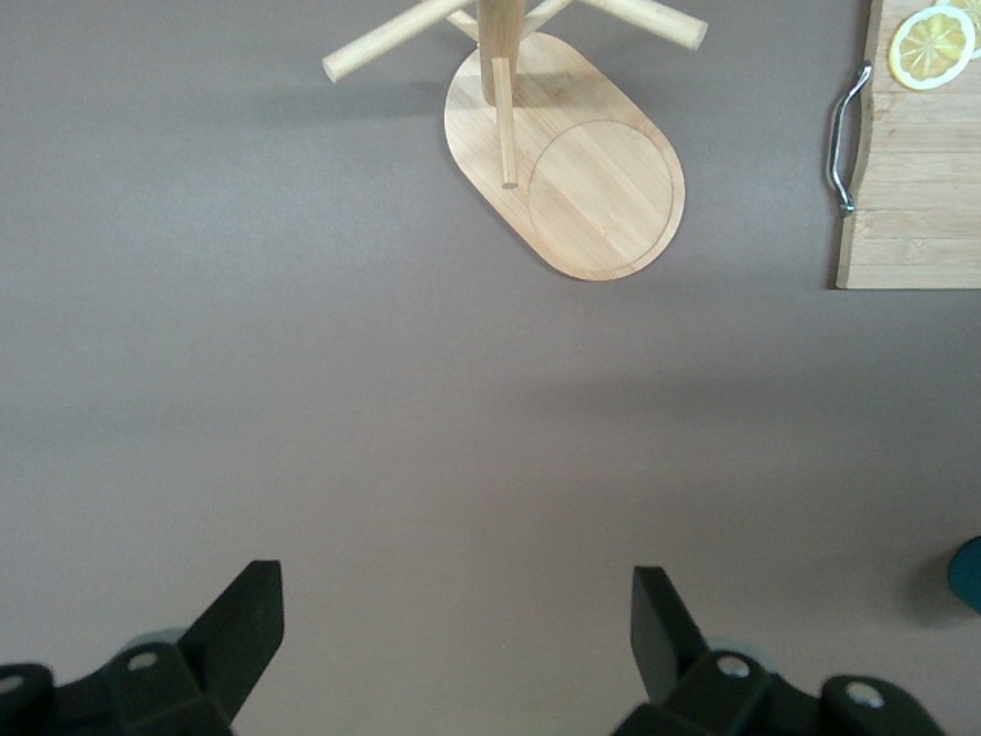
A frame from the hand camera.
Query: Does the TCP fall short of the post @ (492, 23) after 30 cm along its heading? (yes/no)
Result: no
